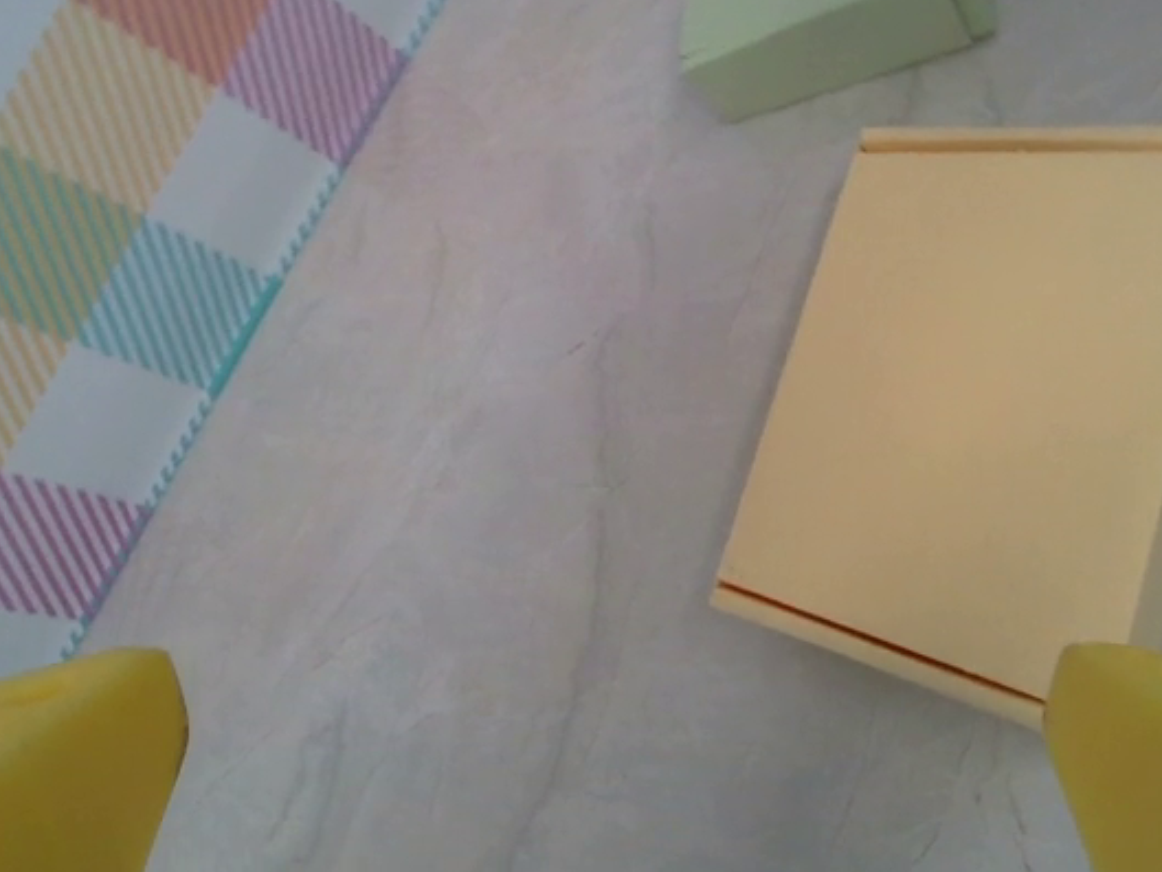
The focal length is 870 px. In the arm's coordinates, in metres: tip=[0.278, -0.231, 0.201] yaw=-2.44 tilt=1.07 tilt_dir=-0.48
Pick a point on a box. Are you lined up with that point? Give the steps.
Box: pixel (978, 468)
Where the gripper would land, going straight down: (1011, 768)
Gap right in the image: about 0.016 m (measured parallel to the ground, though from here the point appears left of the landing spot)
Gap up in the image: about 0.066 m
Image right, in the arm's axes = (cos(yaw), sin(yaw)) = (cos(-2.44), sin(-2.44)) = (-0.764, -0.645)
Image up, in the arm's axes = (-sin(yaw), cos(yaw)) = (0.645, -0.764)
Move = gap right * image right + gap up * image up = 0.016 * (-0.764, -0.645) + 0.066 * (0.645, -0.764) = (0.030, -0.061) m
Goal = tip + move = (0.278, -0.231) + (0.030, -0.061) = (0.308, -0.292) m
Length of the move = sqrt(0.030^2 + (-0.061)^2) = 0.068 m
Lined up (within 0.02 m)? 0.068 >= 0.02, so no
